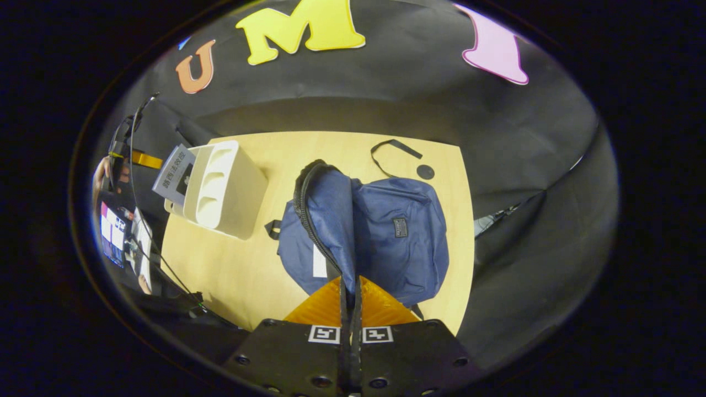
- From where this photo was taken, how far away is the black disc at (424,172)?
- 49.8 centimeters or so.
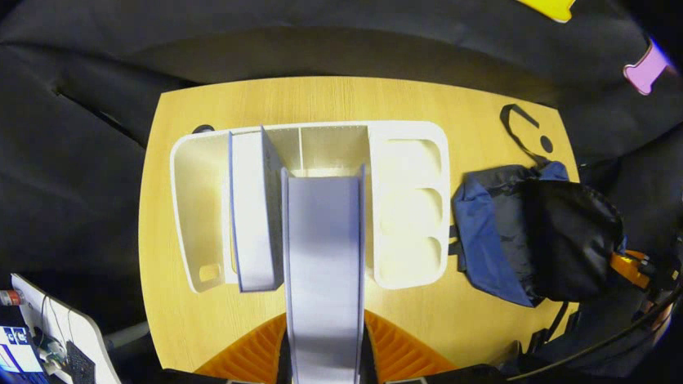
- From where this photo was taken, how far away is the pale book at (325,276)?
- 11.0 centimeters or so.
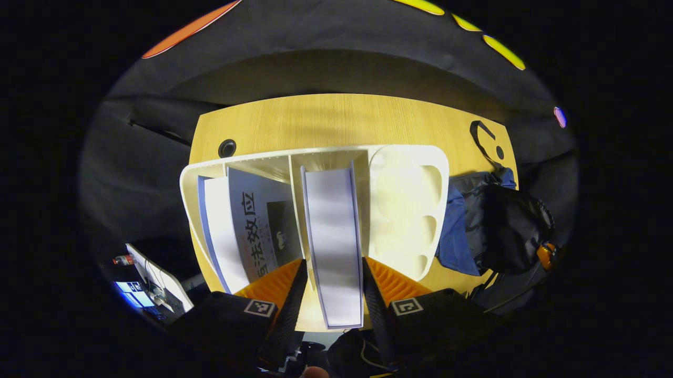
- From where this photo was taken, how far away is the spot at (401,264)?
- 19.5 centimeters or so.
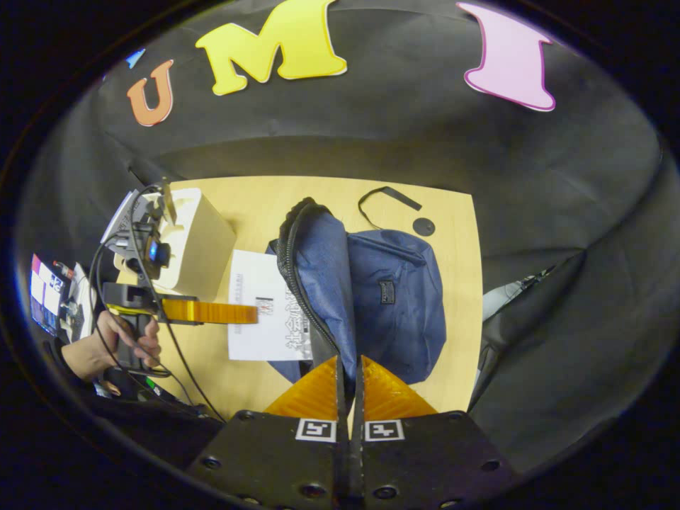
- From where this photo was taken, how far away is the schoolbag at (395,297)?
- 41.5 centimeters or so.
